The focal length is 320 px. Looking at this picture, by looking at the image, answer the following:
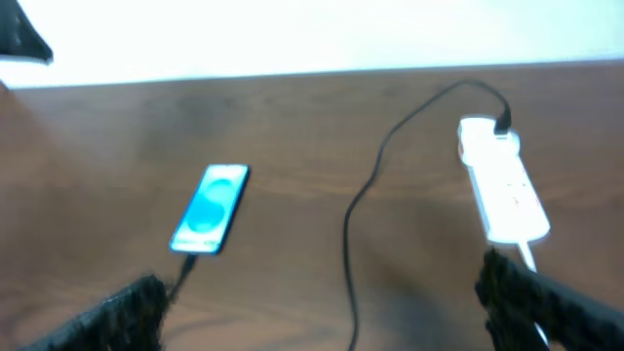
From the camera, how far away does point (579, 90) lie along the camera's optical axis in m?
0.535

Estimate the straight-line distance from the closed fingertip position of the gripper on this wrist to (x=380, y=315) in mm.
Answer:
274

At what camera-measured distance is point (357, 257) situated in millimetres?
381

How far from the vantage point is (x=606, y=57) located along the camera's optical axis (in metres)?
0.573

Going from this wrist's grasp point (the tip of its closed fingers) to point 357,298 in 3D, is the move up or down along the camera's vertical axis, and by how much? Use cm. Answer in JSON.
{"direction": "down", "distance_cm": 10.3}

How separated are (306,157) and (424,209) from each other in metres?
0.199

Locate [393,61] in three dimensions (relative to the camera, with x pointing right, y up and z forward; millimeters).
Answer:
(173, 230, 647)

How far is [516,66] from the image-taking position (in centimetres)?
60.7

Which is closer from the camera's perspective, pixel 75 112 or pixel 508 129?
pixel 508 129

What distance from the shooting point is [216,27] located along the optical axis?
0.659 meters

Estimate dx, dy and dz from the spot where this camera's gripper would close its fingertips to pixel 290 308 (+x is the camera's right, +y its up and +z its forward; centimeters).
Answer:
(-2.1, -11.5, 25.6)

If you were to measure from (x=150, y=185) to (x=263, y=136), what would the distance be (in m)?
0.206

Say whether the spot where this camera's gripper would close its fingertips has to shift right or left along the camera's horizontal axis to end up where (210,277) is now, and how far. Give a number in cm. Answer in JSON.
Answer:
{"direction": "left", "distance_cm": 12.2}

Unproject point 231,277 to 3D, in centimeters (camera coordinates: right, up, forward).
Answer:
(-9.5, -12.7, 38.7)

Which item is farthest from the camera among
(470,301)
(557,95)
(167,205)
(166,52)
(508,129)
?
(166,52)

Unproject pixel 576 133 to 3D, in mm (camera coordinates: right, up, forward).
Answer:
(402, 61, 470)

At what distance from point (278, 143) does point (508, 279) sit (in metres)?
0.487

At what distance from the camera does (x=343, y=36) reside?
2.058ft

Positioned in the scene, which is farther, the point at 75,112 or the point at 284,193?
the point at 75,112

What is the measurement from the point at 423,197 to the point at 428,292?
5.22 inches

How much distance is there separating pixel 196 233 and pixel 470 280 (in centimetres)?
34.2

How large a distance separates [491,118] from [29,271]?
729 millimetres

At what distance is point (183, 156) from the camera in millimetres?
561

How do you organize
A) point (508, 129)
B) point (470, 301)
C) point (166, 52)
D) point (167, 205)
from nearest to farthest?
point (470, 301) → point (508, 129) → point (167, 205) → point (166, 52)

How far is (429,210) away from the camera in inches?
16.32

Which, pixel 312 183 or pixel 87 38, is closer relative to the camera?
pixel 312 183

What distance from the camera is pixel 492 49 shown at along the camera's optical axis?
59.5 centimetres
